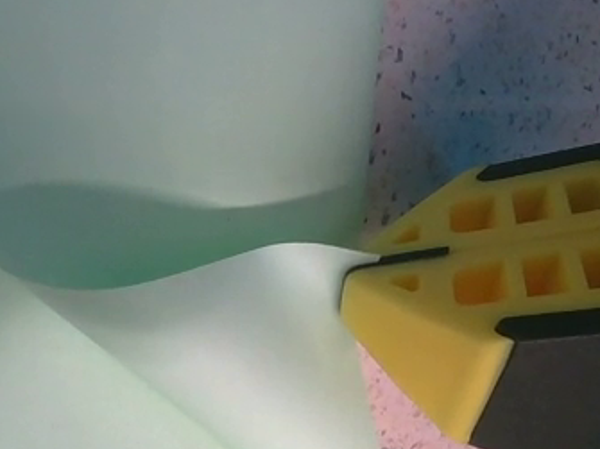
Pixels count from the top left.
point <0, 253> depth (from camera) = 119 mm
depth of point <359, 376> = 168 mm
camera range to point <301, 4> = 151 mm
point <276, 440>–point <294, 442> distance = 5 mm
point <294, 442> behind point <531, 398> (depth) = 31 mm
